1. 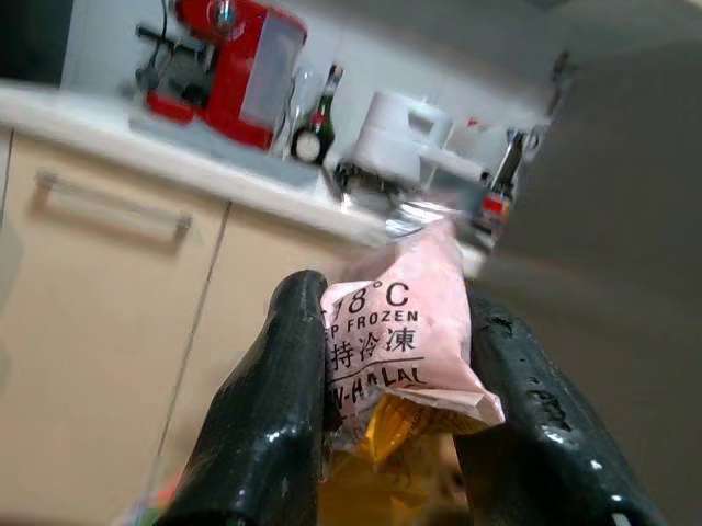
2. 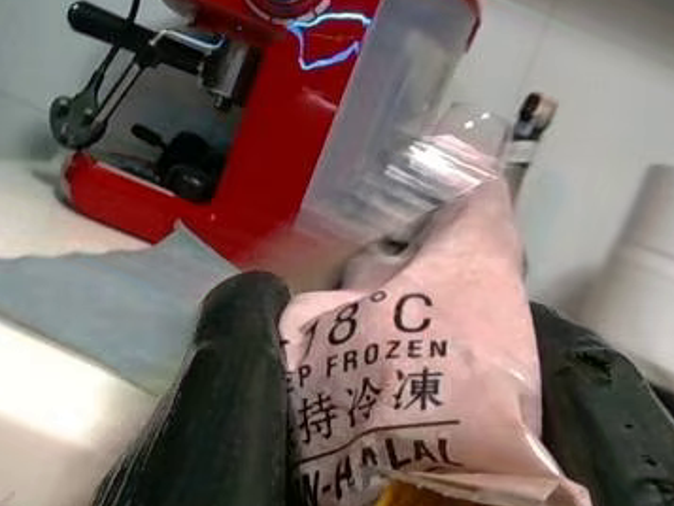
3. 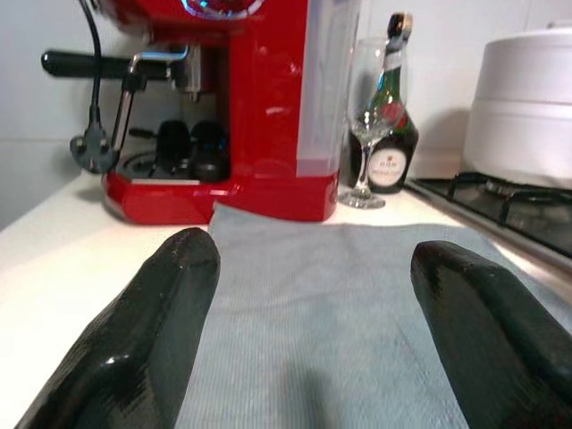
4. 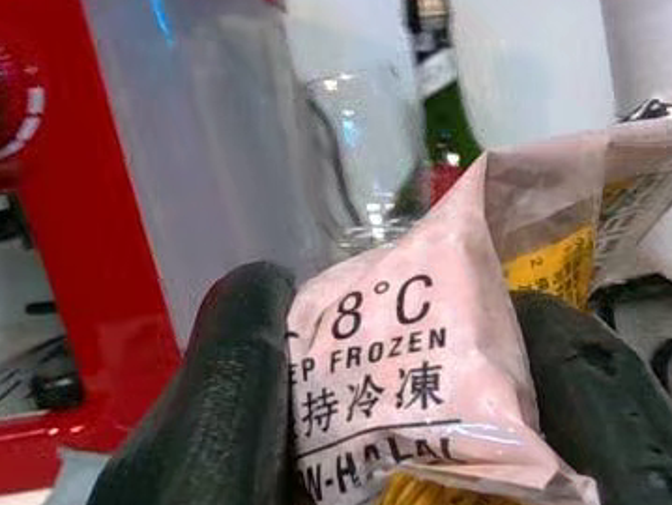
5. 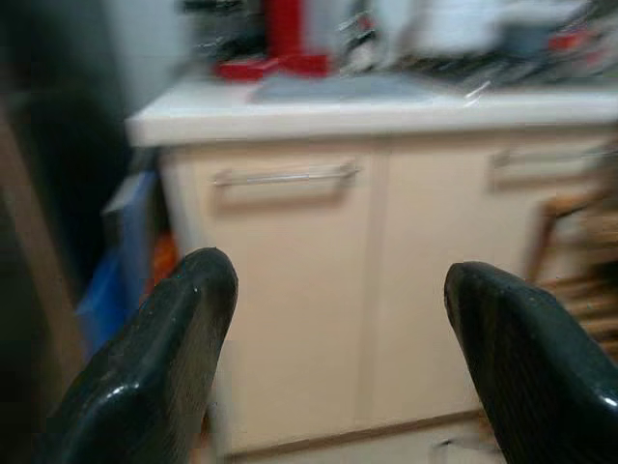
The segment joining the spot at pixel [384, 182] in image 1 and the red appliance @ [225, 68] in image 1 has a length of 38.1 centimetres.
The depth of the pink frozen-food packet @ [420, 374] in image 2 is 6.6 centimetres.
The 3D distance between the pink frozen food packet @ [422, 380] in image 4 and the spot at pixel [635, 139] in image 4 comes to 4.5 centimetres.
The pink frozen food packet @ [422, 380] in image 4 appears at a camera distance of 6.7 centimetres.
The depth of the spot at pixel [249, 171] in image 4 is 39.9 centimetres.
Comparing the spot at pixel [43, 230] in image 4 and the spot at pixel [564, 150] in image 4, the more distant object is the spot at pixel [43, 230] in image 4.
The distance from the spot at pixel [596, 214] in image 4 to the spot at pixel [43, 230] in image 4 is 35.4 centimetres.
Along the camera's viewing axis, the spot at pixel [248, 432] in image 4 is 6.2 centimetres out.
